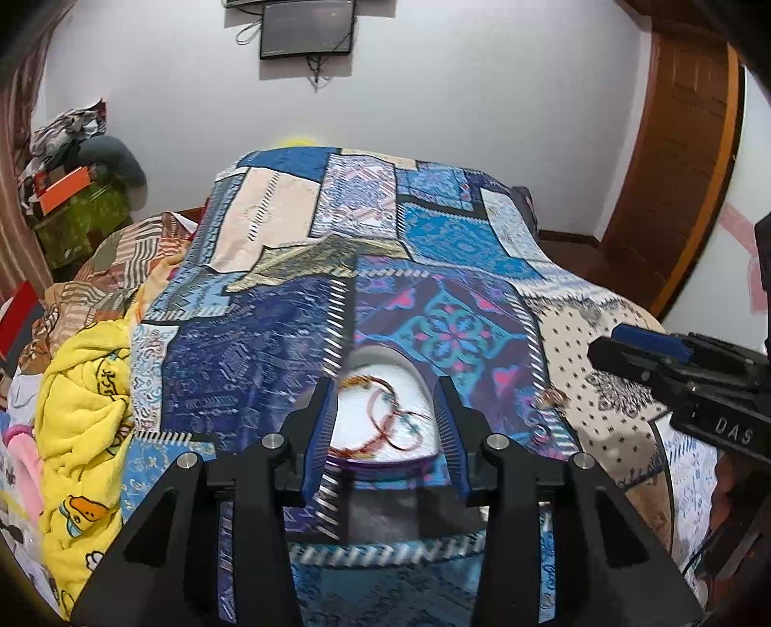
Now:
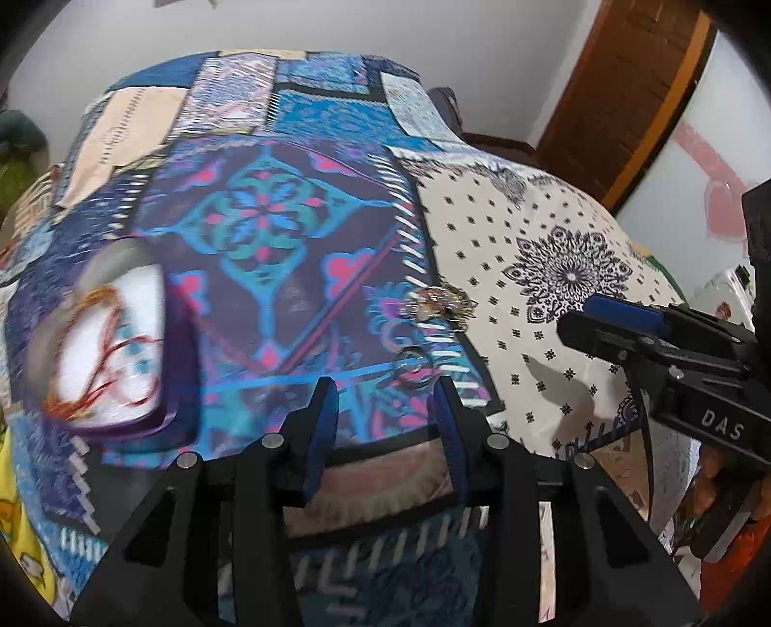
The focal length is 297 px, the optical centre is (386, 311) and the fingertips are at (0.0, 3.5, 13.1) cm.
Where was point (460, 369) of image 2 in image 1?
[564, 436]
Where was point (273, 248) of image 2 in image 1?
[464, 363]
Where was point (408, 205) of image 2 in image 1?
[534, 336]
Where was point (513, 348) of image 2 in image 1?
[590, 425]
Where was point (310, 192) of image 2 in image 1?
[481, 326]
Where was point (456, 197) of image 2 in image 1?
[559, 328]
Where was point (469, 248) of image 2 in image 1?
[566, 363]
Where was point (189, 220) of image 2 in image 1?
[403, 334]
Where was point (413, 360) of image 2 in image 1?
[540, 430]
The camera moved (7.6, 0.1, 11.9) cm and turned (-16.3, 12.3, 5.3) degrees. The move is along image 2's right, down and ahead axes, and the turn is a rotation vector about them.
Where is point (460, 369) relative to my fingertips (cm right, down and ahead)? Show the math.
Same point in image 1: (564, 436)
Lens distortion: too large to triangulate
Estimated depth: about 14.7 cm
Right of the camera: about 3.8 cm
Down from the camera: about 3.0 cm
Offset = (right, down, depth) - fingertips = (3.8, 3.0, 14.7) - (0.0, 3.5, 13.1) = (3.8, -0.5, 1.6) cm
Between the fingers? no
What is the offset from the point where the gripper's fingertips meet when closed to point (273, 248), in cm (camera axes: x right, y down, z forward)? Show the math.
Same point in image 1: (464, 363)
Lens distortion: too large to triangulate
Estimated depth: about 15.3 cm
Right of the camera: about -6.3 cm
Down from the camera: about -3.4 cm
Offset = (right, down, depth) - fingertips = (-6.3, -3.4, 15.3) - (0.0, 3.5, 13.1) = (-6.3, -6.9, 2.2) cm
Between the fingers? no
